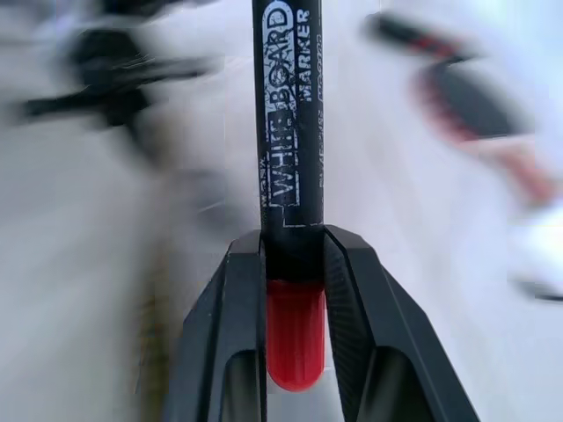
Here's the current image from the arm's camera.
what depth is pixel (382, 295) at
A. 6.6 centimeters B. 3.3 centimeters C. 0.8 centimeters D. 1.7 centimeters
A
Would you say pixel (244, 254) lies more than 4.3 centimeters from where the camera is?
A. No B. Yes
B
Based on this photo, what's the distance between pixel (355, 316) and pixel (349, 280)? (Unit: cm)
0.8 centimeters
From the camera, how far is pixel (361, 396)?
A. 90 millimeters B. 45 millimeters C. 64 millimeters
C
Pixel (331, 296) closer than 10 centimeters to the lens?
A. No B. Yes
B
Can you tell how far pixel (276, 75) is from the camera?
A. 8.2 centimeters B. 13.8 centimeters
A
